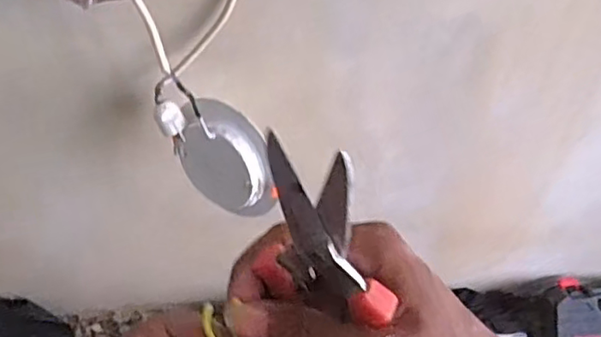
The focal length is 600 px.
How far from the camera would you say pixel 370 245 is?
0.27m

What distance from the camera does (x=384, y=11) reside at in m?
0.69

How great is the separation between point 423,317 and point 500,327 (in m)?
1.19

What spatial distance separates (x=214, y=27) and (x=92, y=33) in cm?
14.9

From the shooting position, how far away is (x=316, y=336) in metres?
0.25

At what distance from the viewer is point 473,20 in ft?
2.26

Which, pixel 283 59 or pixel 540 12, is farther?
pixel 283 59

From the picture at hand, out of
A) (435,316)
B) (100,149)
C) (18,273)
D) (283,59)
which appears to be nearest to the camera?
(435,316)

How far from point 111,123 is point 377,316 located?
68.4 centimetres

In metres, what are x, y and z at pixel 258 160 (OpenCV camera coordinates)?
(-0.053, -0.010, 0.757)

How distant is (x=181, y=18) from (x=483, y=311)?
1.00 meters

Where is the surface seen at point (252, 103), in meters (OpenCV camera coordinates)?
(-0.064, -0.085, 0.794)

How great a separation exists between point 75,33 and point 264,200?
1.017 feet

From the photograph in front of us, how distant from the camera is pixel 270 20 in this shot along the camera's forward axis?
69.6 centimetres

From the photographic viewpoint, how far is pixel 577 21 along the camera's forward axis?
2.218 feet

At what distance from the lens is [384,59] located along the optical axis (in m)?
0.75

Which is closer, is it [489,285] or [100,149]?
[100,149]

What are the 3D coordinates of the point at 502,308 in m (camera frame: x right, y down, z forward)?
(0.454, 0.314, 1.347)

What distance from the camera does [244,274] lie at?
27.3cm

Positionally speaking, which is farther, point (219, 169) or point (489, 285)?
point (489, 285)

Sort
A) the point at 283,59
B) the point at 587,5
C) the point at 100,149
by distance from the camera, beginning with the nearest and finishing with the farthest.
the point at 587,5
the point at 283,59
the point at 100,149

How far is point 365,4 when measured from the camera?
0.68 meters

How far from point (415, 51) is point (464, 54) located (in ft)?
0.20
